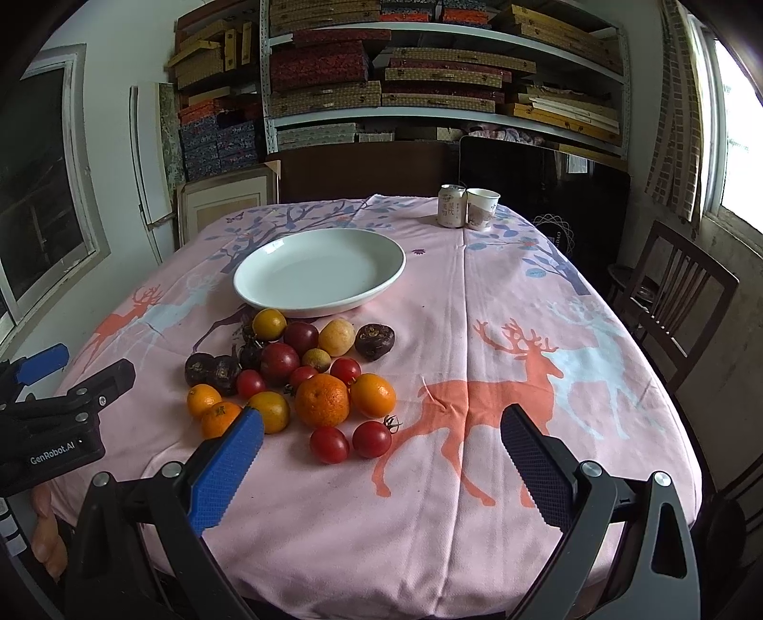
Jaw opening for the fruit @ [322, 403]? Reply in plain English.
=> 45mm or so.
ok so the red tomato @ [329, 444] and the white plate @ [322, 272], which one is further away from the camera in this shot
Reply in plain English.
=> The more distant is the white plate.
